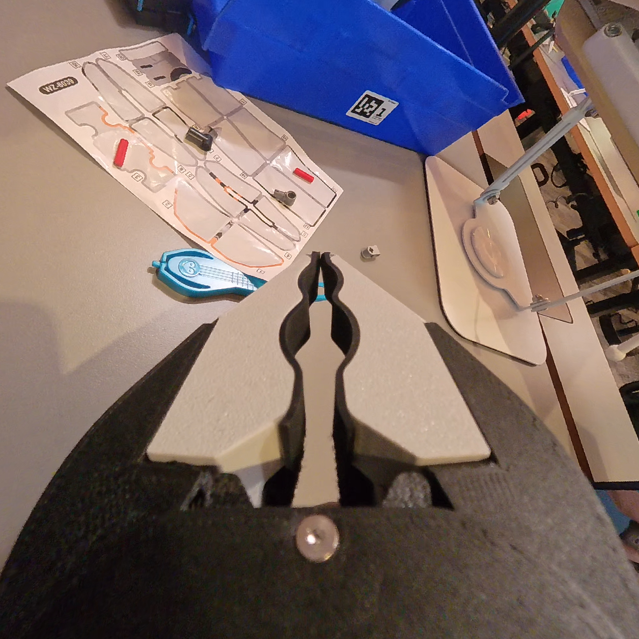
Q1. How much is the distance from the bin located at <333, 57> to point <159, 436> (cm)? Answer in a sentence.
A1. The segment joining the bin located at <333, 57> and point <159, 436> has a length of 27.6 cm.

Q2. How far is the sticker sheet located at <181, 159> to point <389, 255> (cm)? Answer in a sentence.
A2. The direct distance between the sticker sheet located at <181, 159> and point <389, 255> works out to 17.5 cm.

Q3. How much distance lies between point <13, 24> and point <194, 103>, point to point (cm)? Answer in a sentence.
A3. The vector from point <13, 24> to point <194, 103> has a length of 9.6 cm.

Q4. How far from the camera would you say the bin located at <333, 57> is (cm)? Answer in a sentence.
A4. The distance from the camera to the bin located at <333, 57> is 24.2 cm.

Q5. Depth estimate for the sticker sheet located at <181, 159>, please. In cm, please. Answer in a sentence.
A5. From the viewpoint of this photo, the sticker sheet located at <181, 159> is 21.3 cm away.

